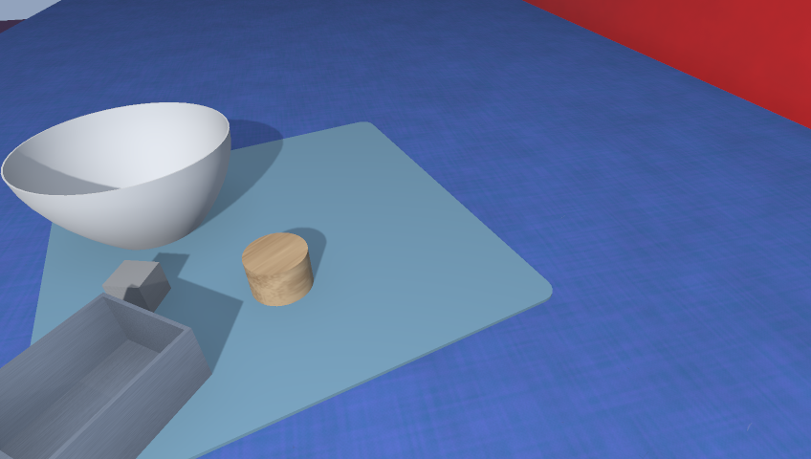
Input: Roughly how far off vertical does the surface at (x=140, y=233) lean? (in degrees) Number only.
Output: 31
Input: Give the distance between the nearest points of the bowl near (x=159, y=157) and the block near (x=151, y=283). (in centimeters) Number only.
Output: 2.1
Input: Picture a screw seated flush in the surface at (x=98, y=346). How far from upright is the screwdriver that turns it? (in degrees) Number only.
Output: 90
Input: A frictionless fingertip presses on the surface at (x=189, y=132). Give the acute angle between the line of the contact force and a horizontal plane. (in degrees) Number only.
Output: 21
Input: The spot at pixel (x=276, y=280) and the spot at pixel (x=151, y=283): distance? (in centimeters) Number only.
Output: 8.5
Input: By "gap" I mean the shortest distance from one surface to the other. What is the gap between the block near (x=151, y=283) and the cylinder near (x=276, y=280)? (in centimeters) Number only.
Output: 5.7
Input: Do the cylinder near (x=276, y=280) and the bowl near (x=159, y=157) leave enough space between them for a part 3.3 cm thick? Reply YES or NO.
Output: YES
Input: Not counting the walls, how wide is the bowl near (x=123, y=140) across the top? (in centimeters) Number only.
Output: 15.0
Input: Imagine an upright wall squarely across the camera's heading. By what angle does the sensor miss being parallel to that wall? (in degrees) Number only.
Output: 37
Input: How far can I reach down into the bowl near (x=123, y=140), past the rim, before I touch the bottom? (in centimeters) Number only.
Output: 7.1
